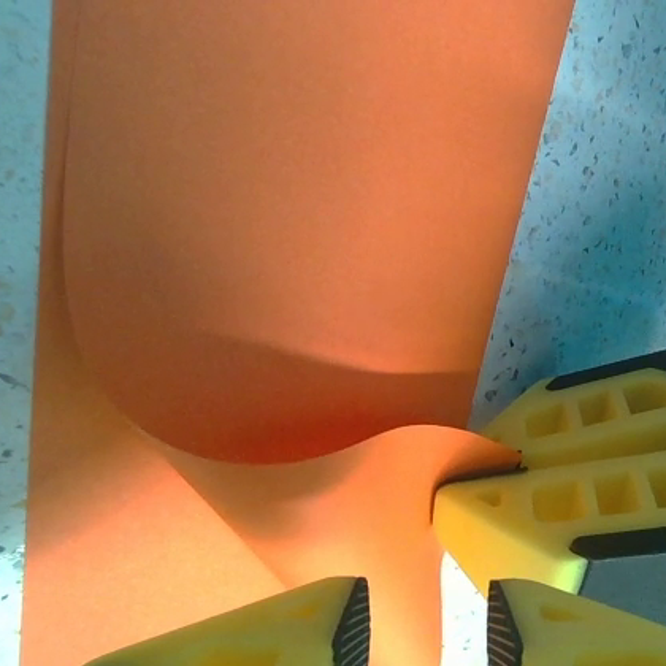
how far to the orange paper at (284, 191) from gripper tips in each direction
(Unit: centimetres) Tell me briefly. Roughly 2.6 cm to the left, 5.3 cm up and 4.2 cm forward.
